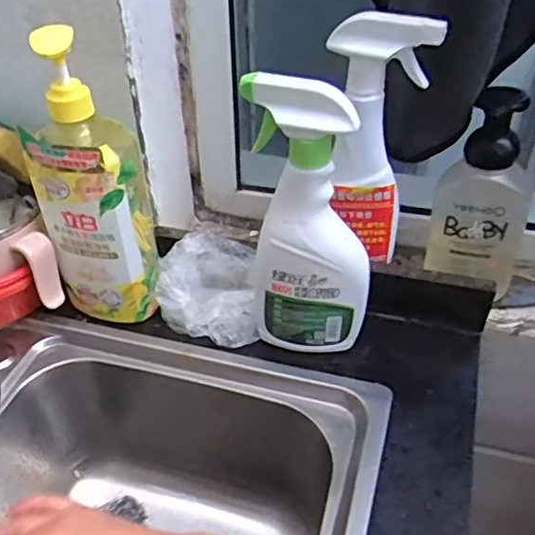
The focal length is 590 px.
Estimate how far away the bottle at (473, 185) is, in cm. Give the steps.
Opposite edges: (510, 86), (462, 276)
Physical span ≈ 19.0 cm
Apparent span = sqrt((510 - 462)^2 + (276 - 86)^2) = 196 px
Distance from the camera = focal length * physical span / apparent span = 590 * 19.0 / 196 = 57.2 cm
